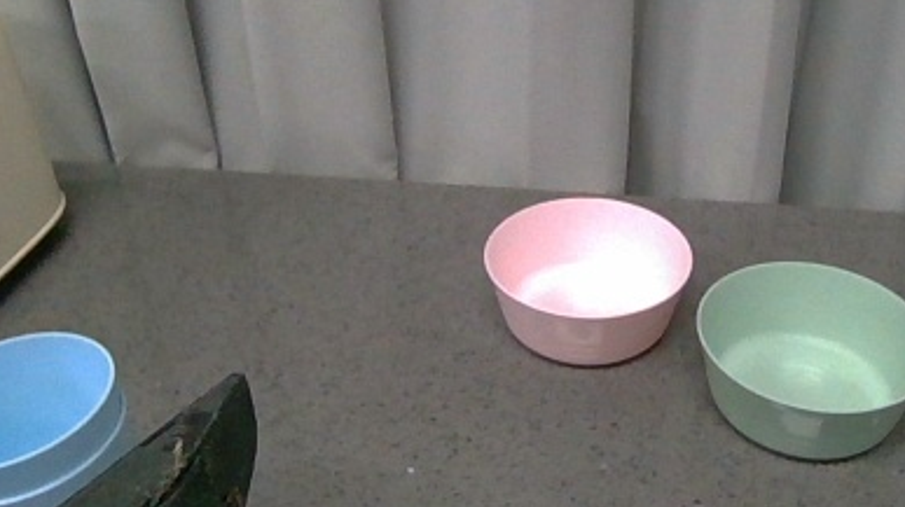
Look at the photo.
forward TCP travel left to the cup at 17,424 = 214 millimeters.
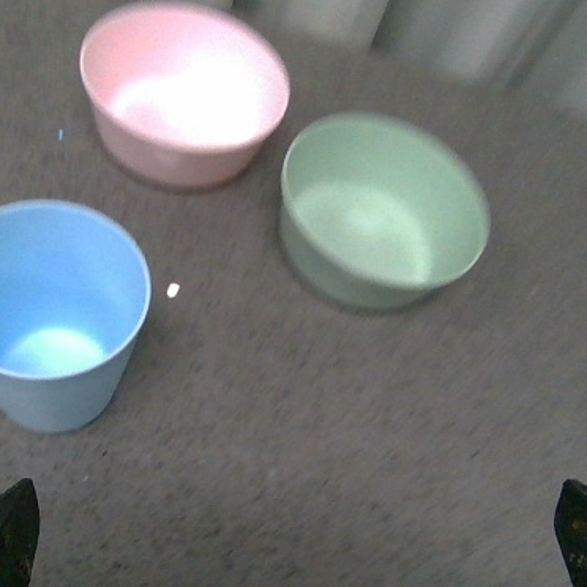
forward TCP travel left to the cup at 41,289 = 178 millimeters.
